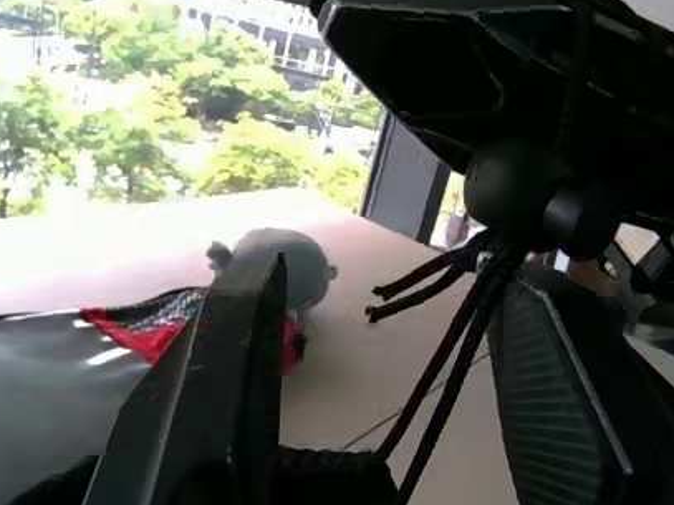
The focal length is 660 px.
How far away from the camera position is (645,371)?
7.5cm

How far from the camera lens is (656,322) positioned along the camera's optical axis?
150 mm

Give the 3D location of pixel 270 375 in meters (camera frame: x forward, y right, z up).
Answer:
(0.083, -0.008, -0.015)

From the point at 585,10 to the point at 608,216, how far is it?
31 mm

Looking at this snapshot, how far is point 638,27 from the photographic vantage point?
100 mm

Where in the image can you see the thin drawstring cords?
(466, 363)

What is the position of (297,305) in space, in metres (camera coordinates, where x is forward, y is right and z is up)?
(0.508, -0.031, -0.040)

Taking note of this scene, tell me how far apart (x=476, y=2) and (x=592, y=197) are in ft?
0.107

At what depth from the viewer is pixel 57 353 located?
0.385 meters

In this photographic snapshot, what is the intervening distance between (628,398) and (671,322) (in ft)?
0.295

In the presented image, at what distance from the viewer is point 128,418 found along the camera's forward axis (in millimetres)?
67

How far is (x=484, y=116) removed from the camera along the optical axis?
0.101 meters

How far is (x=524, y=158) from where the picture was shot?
0.095 meters

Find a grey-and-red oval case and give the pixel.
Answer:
[4, 408]

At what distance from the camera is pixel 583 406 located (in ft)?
0.225

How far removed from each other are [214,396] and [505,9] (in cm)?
6.6
